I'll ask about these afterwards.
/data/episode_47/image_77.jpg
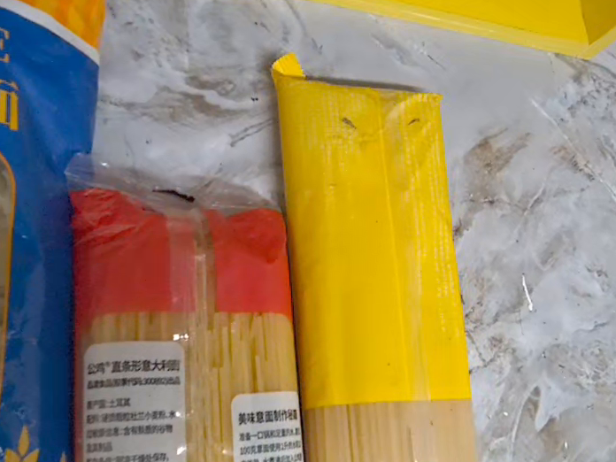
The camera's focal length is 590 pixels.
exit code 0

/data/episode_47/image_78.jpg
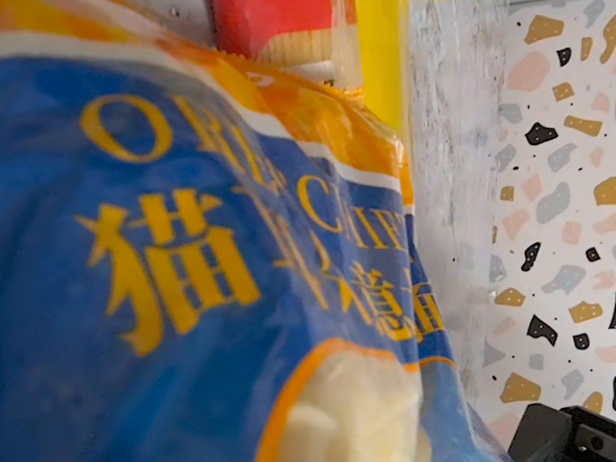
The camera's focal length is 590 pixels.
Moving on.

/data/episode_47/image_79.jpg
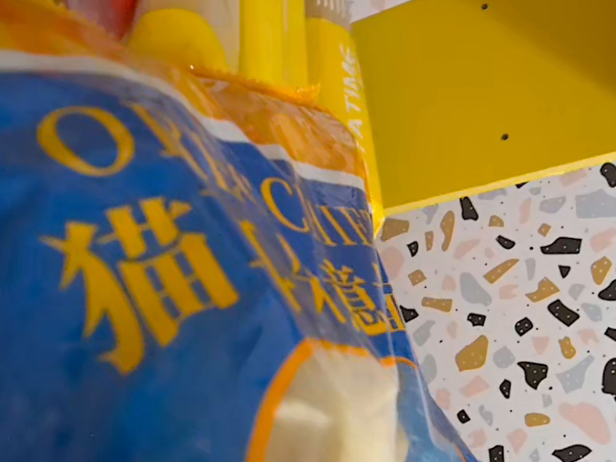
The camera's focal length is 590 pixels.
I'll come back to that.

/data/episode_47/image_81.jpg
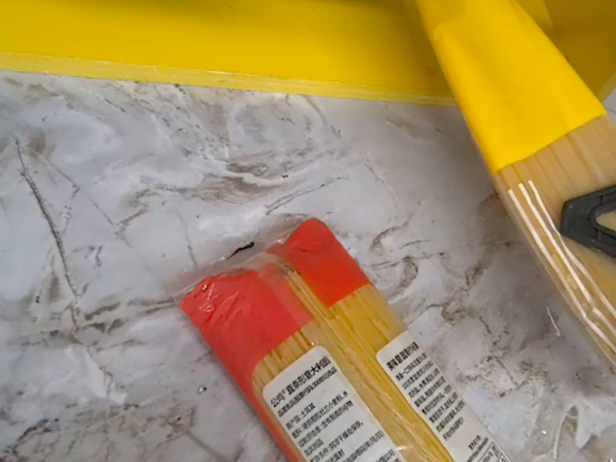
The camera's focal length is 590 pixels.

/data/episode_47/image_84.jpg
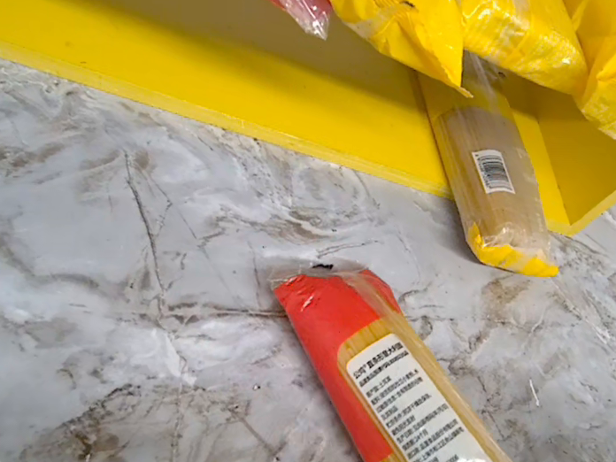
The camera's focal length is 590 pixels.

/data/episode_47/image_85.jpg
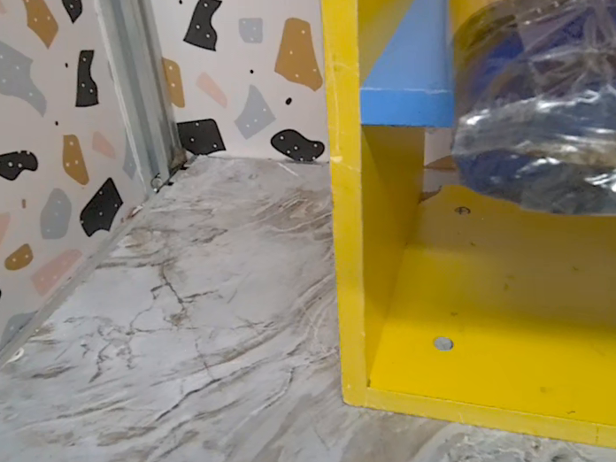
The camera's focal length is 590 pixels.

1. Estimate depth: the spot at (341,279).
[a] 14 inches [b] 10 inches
b
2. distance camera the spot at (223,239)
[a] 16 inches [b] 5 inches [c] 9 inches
a
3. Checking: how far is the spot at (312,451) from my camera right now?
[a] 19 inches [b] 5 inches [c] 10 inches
c
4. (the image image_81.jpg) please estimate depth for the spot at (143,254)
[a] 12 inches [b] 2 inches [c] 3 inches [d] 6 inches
a
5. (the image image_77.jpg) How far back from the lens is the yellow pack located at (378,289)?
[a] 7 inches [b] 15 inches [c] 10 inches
c
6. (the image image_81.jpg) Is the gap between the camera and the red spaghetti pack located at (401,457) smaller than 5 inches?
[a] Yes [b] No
b
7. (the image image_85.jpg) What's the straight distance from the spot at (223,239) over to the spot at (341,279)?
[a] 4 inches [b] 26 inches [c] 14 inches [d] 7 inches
d
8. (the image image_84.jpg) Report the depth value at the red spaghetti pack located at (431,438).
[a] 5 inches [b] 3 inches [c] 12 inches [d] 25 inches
c
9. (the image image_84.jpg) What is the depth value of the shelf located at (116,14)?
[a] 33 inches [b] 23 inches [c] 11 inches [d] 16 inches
d
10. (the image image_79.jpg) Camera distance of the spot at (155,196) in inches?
3 inches
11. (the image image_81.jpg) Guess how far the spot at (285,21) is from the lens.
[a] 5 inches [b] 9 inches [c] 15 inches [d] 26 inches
c
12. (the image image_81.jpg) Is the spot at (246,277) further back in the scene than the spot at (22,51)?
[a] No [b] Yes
a
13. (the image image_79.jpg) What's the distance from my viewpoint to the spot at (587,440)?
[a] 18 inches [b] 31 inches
b
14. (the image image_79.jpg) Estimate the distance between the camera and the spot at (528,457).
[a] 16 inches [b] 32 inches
b
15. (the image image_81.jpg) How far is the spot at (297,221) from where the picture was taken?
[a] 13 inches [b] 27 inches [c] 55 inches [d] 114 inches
a
